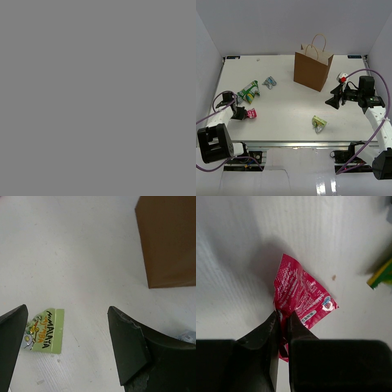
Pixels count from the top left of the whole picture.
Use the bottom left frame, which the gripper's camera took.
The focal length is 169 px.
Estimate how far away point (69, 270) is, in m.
0.383
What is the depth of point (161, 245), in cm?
28.2
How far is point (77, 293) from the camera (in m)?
0.365
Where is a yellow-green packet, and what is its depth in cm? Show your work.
Pixel: (44, 329)
Endpoints: (40, 351), (44, 310)
Span in pixels = √((44 − 40)² + (351 − 310)²) = 41 px
Real span ≈ 8.1 cm
Depth = focal length × real span / span in pixels = 169 × 8.1 / 41 = 33.4 cm
